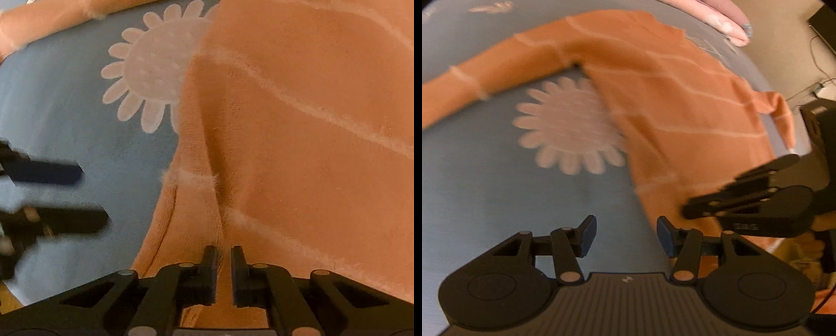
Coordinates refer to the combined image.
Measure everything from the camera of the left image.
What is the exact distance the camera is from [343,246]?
139 mm

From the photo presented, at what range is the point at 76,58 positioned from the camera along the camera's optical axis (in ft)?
0.865

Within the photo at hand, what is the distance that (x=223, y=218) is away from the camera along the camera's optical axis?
0.530 feet

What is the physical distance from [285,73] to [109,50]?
0.184m

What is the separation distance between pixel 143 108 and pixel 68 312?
0.192m

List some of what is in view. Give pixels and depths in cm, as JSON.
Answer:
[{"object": "blue bedsheet", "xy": [60, 127], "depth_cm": 24.4}, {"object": "orange sweater", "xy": [365, 101], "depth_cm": 15.8}]

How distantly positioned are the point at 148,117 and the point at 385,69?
0.625ft

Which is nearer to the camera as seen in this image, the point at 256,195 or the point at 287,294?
the point at 287,294

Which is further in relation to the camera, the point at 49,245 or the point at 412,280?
the point at 49,245

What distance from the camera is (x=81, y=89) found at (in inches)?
9.87

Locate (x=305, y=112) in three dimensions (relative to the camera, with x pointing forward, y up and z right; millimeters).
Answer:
(163, 35, 60)

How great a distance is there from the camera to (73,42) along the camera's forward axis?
0.273 m

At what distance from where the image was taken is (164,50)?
244mm

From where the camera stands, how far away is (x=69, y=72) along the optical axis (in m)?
0.260

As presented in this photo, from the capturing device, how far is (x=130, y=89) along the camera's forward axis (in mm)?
239

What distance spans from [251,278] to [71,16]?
1.146ft

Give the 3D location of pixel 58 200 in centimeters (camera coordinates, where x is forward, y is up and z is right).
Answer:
(22.6, -2.7, -13.4)
